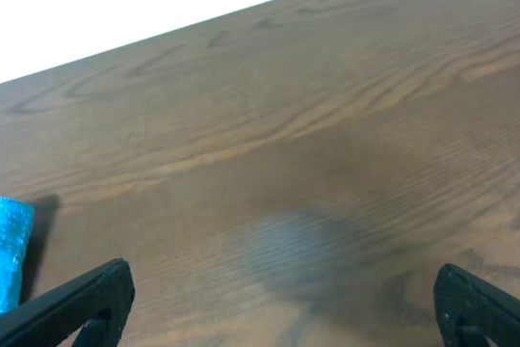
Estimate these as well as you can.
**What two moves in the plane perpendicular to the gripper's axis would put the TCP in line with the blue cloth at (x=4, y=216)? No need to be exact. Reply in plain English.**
The in-plane displacement from the gripper axis to the blue cloth at (x=4, y=216) amounts to 27 cm left and 9 cm down.

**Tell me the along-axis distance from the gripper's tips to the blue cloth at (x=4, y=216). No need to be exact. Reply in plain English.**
The forward distance from the fingertips along the tool axis to the blue cloth is 18 cm.

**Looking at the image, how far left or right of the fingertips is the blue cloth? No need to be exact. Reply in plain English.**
The lateral offset of the blue cloth from the gripper fingertips is 27 cm left.

